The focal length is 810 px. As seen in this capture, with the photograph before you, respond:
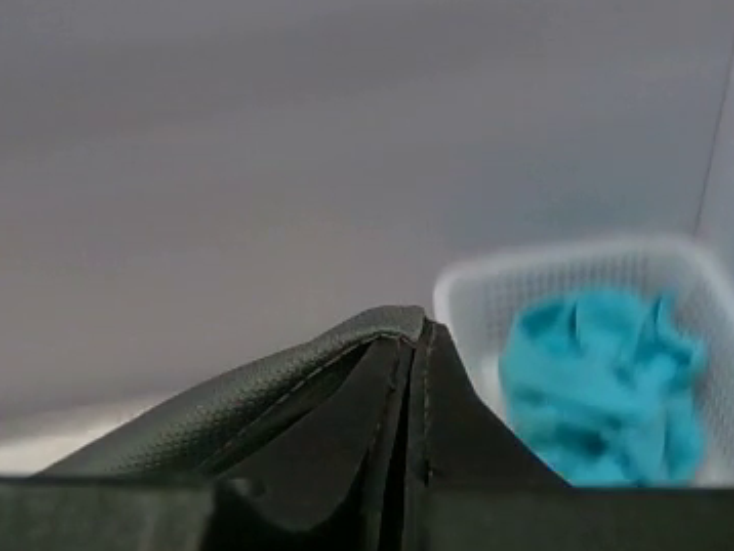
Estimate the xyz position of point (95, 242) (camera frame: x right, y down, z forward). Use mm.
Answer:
(-225, -28, 697)

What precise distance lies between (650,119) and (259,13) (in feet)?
1.09

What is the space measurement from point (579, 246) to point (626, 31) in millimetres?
221

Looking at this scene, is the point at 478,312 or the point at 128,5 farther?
the point at 478,312

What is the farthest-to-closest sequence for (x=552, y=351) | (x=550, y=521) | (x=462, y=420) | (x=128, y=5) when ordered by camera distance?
(x=552, y=351) > (x=128, y=5) > (x=462, y=420) > (x=550, y=521)

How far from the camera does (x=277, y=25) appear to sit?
1.878 feet

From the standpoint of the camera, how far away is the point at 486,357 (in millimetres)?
780

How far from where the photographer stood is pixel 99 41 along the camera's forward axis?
57.0 cm

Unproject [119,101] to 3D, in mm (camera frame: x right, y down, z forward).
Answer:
(-180, -128, 605)

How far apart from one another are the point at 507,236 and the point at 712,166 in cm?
19.6

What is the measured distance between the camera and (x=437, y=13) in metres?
0.57

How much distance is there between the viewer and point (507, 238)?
74.0 cm

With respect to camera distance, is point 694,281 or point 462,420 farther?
point 694,281

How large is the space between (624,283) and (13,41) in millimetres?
551

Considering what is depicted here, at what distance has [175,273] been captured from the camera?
730 mm

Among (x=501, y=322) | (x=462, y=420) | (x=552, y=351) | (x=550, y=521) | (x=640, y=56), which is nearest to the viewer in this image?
(x=550, y=521)

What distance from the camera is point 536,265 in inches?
29.34

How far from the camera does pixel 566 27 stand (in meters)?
0.59

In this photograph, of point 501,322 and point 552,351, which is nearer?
point 552,351

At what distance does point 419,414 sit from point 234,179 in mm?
583

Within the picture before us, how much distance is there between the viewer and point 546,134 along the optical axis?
65.9 centimetres

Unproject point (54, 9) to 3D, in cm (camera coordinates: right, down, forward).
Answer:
(-20.7, -17.8, 55.1)
